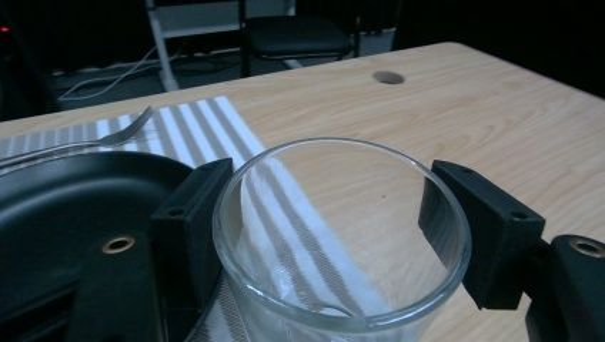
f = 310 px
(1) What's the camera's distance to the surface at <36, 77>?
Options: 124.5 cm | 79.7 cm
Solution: 124.5 cm
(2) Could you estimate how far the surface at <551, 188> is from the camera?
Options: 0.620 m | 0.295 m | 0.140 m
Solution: 0.295 m
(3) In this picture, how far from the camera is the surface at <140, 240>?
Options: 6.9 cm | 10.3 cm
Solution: 6.9 cm
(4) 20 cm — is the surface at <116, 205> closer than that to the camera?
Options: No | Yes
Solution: No
